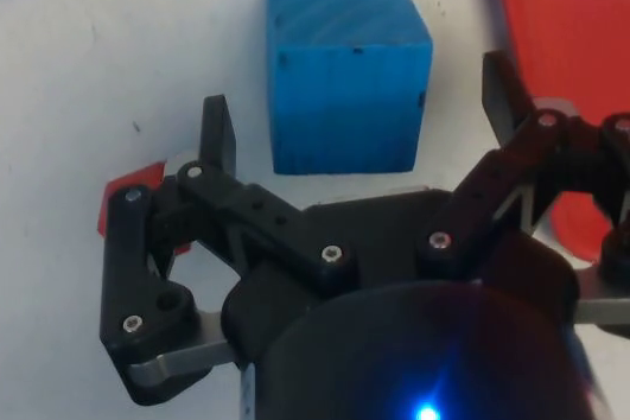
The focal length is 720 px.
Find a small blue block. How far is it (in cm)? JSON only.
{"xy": [349, 44], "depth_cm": 22.2}
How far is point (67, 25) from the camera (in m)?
0.267
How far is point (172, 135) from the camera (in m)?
0.298
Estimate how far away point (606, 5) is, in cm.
26.7
